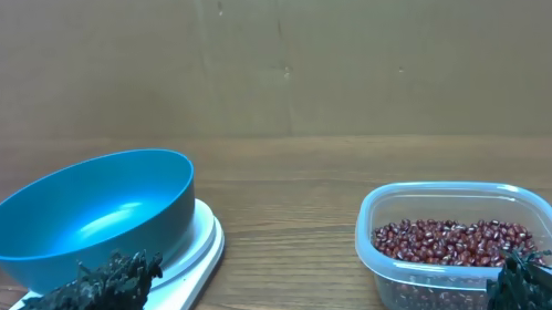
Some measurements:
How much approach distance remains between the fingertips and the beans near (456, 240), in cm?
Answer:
17 cm
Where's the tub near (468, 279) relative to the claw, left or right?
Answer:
right
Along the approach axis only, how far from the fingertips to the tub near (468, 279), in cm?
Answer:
11 cm
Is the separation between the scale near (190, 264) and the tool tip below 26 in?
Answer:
yep
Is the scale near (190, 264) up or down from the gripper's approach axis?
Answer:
down
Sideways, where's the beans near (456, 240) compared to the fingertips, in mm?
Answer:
right 110 mm
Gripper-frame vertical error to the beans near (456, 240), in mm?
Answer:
down 129 mm
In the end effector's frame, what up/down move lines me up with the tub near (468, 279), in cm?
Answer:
down 11 cm
